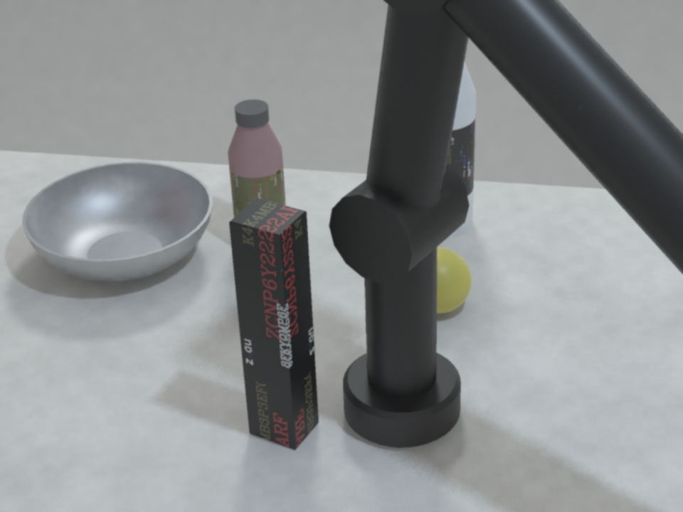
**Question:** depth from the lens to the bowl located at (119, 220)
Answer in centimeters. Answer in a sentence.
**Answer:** I'd say 128.1 cm.

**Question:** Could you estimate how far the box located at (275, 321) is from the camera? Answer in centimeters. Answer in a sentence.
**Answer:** Its depth is about 94.5 cm.

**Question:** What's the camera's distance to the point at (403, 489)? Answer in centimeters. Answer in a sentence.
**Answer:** I'd say 96.9 cm.

